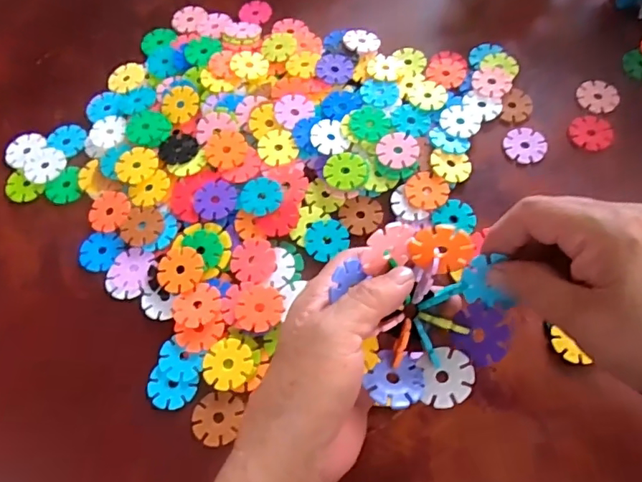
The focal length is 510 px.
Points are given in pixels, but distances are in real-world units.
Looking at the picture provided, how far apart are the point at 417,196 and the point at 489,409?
0.502ft

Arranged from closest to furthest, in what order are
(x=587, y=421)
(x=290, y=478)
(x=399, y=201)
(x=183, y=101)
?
1. (x=290, y=478)
2. (x=587, y=421)
3. (x=399, y=201)
4. (x=183, y=101)

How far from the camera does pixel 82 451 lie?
0.321 meters

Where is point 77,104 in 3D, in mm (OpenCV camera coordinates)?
(-204, -115, 439)

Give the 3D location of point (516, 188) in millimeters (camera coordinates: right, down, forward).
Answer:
(146, -39, 378)

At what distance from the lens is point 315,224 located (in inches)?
14.69

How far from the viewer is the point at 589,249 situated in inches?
8.21

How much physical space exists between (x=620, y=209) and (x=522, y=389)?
0.507 feet

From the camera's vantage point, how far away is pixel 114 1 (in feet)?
1.627

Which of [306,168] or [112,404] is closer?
[112,404]

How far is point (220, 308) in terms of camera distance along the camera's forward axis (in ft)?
1.141

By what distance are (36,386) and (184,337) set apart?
10.0cm

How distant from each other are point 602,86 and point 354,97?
0.656 feet

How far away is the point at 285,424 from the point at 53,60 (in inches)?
16.22

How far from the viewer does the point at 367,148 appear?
0.396 metres

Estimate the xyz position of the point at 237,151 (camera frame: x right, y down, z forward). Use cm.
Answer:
(-6.4, -6.8, 39.5)

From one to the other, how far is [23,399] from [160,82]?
10.26 inches

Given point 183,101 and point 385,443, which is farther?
point 183,101

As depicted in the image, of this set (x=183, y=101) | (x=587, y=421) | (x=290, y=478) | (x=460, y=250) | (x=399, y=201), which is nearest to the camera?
(x=290, y=478)

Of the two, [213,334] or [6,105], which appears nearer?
[213,334]

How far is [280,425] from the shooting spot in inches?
8.42

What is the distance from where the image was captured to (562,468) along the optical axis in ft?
0.983

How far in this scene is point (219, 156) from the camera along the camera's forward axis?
0.395 metres
